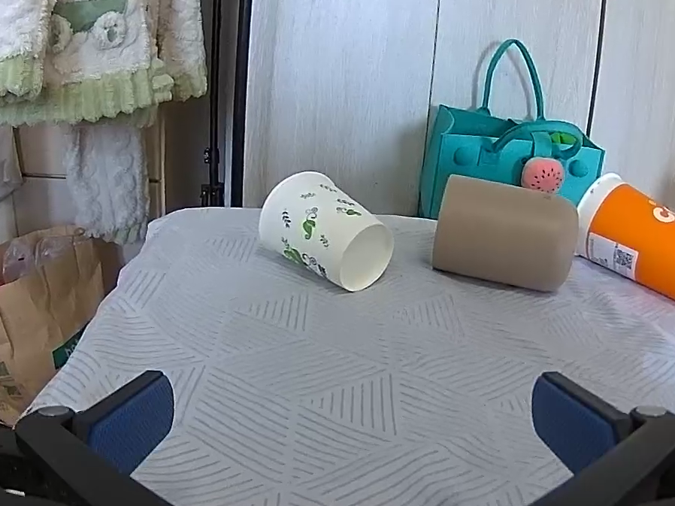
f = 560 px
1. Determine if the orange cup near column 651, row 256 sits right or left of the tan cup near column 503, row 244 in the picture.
right
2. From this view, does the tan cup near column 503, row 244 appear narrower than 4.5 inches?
yes
